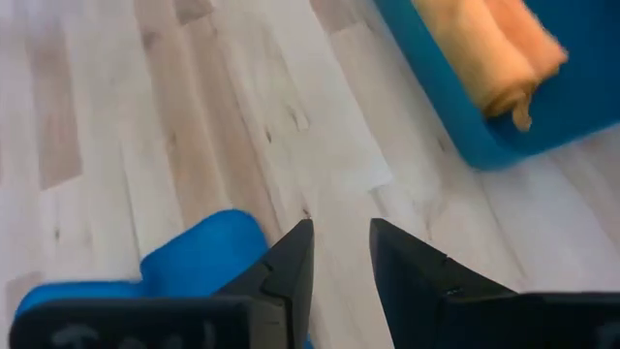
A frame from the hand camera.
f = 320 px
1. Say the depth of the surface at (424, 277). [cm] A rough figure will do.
I'd estimate 6 centimetres.
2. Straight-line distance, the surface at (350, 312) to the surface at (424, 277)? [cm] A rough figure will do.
Roughly 17 centimetres in a straight line.
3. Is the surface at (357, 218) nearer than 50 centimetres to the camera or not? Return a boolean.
true
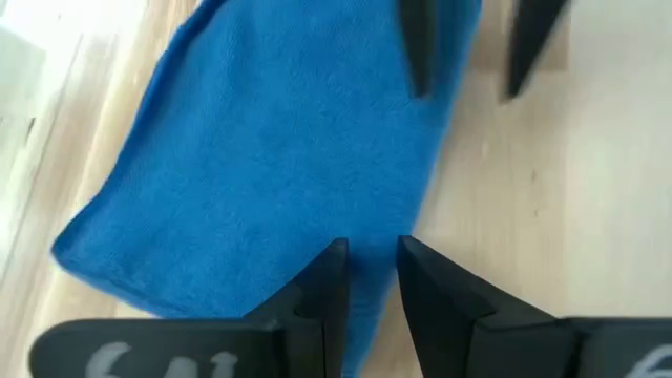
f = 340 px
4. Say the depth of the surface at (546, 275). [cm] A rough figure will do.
I'd estimate 12 centimetres.
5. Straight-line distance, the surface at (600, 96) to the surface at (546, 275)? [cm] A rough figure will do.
Roughly 7 centimetres in a straight line.
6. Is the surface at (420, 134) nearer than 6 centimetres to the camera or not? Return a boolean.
false
